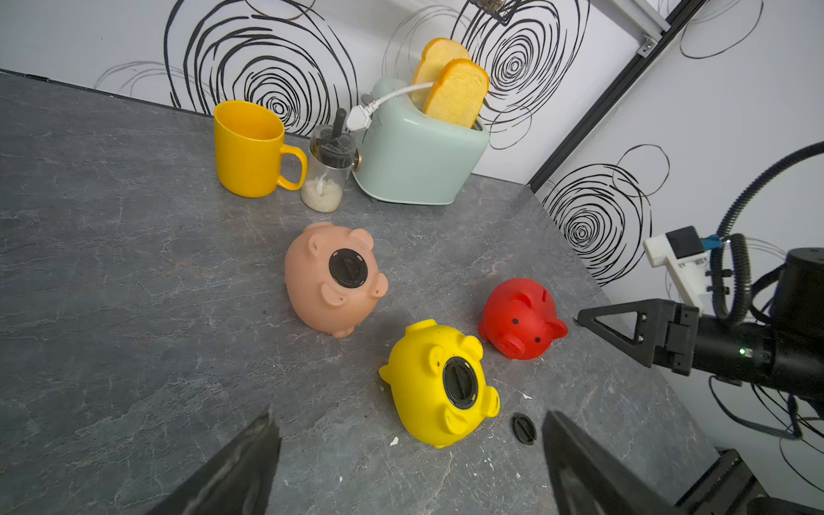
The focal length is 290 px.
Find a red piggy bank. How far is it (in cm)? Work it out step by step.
Position in the image: (522, 326)
Opposite edges: (491, 342), (550, 296)
Size in pixels = sqrt((550 - 491)^2 + (342 - 296)^2) = 75 px
Actual size ≈ 10.5 cm
Distance = focal length * actual size / size in pixels = 290 * 10.5 / 75 = 40.6 cm
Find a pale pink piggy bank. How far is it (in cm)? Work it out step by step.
Position in the image: (336, 283)
Opposite edges: (297, 314), (370, 235)
Size in pixels = sqrt((370 - 297)^2 + (314 - 235)^2) = 108 px
Actual size ≈ 11.1 cm
Distance = focal length * actual size / size in pixels = 290 * 11.1 / 108 = 29.8 cm
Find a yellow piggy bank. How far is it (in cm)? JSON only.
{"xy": [444, 398], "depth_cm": 26.9}
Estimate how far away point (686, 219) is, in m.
0.63
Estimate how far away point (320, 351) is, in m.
0.34
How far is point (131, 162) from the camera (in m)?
0.38
